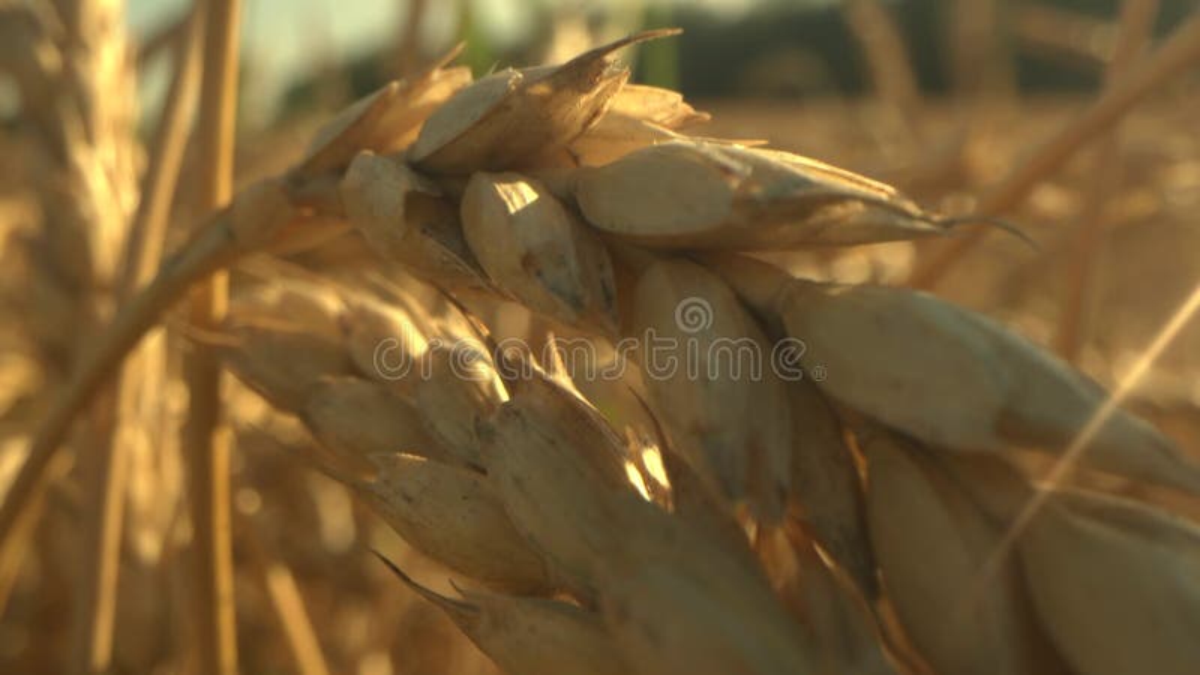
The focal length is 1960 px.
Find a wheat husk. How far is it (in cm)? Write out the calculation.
Location: (740, 200)
Endpoints: (575, 188), (932, 218)
Size in the image = √((932 − 575)² + (218 − 188)²) = 358 px
True size ≈ 1.1 cm
Depth = focal length × true size ÷ size in the image = 1960 × 1.1 ÷ 358 = 6.0 cm
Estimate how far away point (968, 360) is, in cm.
5.5
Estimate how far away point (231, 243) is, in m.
0.076
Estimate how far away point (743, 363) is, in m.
0.058
